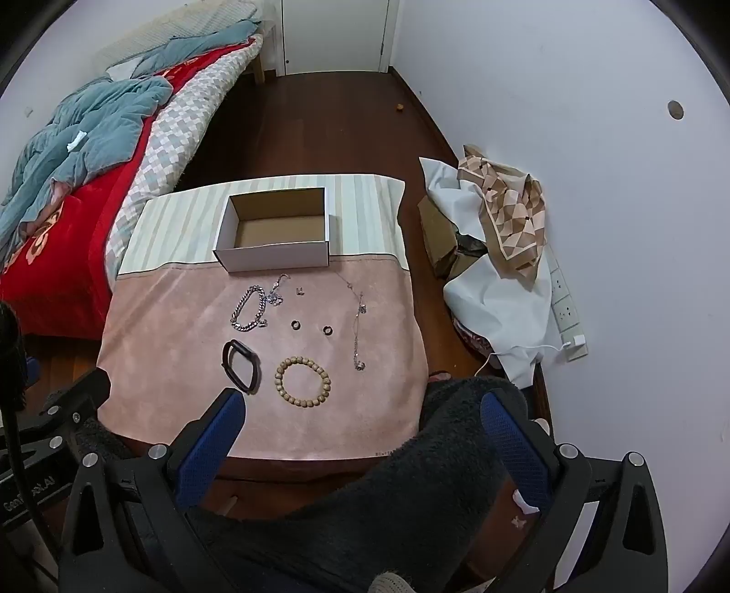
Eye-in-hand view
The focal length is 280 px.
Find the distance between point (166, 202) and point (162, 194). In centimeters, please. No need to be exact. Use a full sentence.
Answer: The distance of point (166, 202) from point (162, 194) is about 9 centimeters.
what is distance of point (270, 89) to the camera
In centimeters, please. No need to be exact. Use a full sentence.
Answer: The camera is separated from point (270, 89) by 156 centimeters.
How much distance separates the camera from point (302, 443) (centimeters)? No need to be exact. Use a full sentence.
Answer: Along the camera's viewing axis, point (302, 443) is 36 centimeters out.
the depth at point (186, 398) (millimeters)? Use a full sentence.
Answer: The camera is separated from point (186, 398) by 363 millimeters.
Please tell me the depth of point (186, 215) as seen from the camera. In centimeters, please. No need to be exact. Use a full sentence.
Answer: In camera coordinates, point (186, 215) has a depth of 50 centimeters.
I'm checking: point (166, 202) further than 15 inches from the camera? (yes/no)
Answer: Yes.
